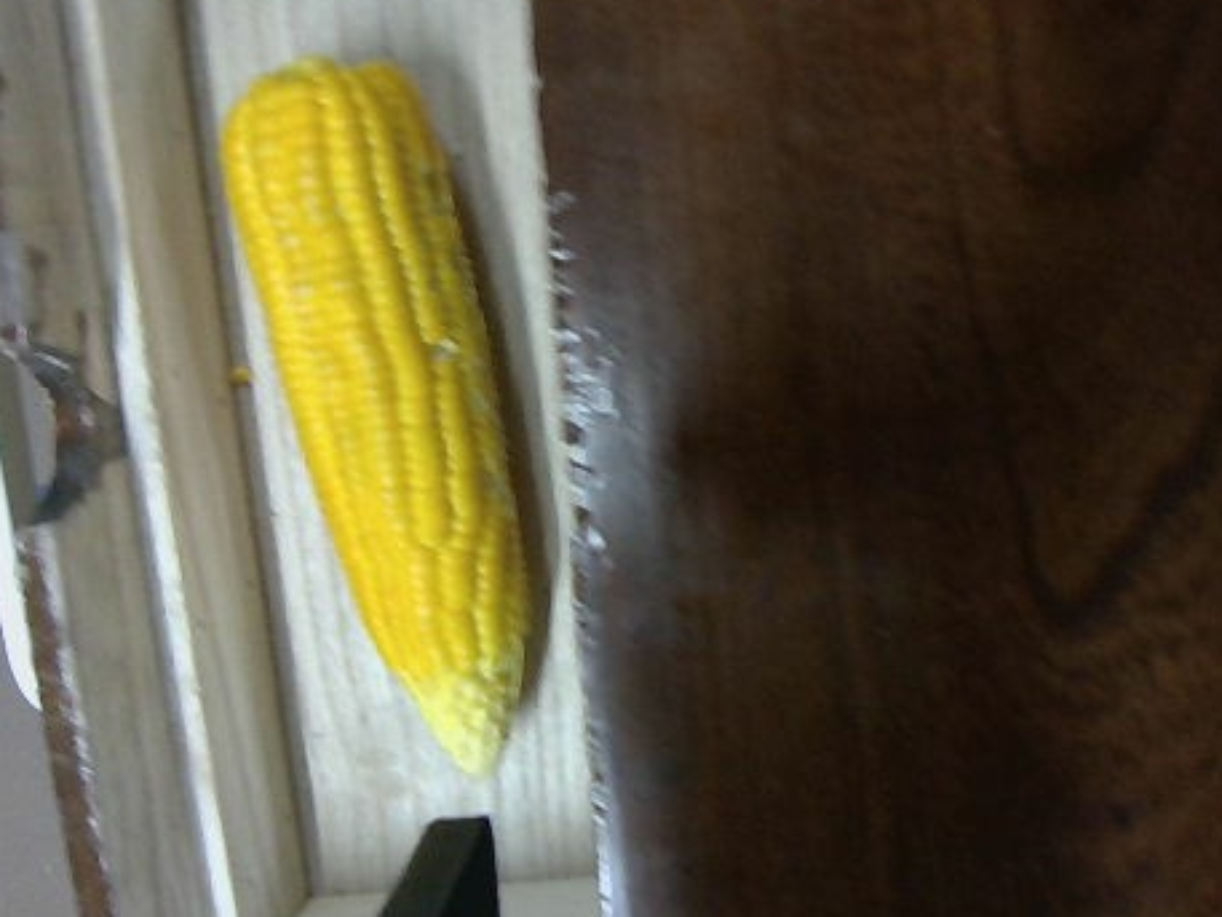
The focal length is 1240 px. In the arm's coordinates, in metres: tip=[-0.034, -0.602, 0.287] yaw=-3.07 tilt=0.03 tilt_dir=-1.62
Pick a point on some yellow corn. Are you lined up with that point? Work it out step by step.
Yellow corn: at (330, 153)
Spot straight below the gripper: (853, 764)
Gap right in the picture ~ -0.109 m
Gap up in the picture ~ 0.103 m
Picture right, in the arm's axes = (cos(yaw), sin(yaw)) = (cos(-3.07), sin(-3.07)) = (-0.997, -0.072)
Picture up, in the arm's axes = (-sin(yaw), cos(yaw)) = (0.072, -0.997)
Move = gap right * picture right + gap up * picture up = -0.109 * (-0.997, -0.072) + 0.103 * (0.072, -0.997) = (0.116, -0.095) m
New position = tip + move = (-0.034, -0.602) + (0.116, -0.095) = (0.082, -0.697) m
Distance to move = sqrt(0.116**2 + (-0.095)**2) = 0.150 m
Lined up (within 0.02 m)? 0.150 >= 0.02, so no
